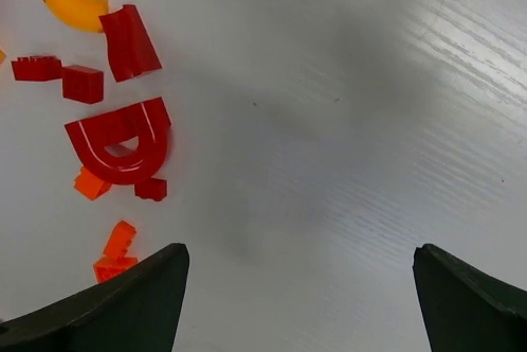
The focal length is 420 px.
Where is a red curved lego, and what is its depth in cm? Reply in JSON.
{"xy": [143, 121], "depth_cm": 21.3}
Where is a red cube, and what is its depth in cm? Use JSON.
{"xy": [82, 82], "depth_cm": 20.9}
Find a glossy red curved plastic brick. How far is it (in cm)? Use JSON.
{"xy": [131, 52], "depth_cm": 19.7}
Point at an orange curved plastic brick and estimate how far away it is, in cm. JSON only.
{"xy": [124, 232], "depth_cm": 24.6}
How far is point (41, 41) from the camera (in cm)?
21.5
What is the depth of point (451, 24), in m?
0.182
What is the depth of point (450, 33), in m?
0.183
